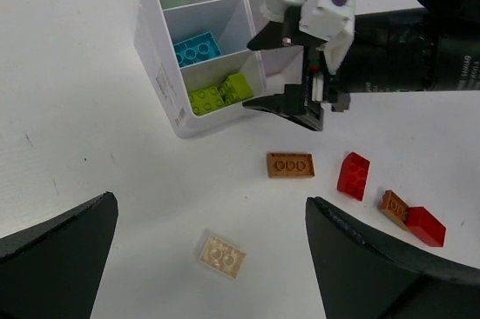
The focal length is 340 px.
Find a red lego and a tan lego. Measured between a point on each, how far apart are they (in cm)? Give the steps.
Red lego: pixel (353, 176), depth ≈ 46.5 cm
Tan lego: pixel (219, 255), depth ≈ 36.9 cm
Gap in the image plane ≈ 19.9 cm
Depth gap = 46.5 − 36.9 = 9.6 cm
Total distance = √(gap in the image plane² + depth gap²) = √(19.9² + 9.6²) = 22.1 cm
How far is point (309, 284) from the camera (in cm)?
41.9
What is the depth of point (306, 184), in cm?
45.6
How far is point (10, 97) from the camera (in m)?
0.355
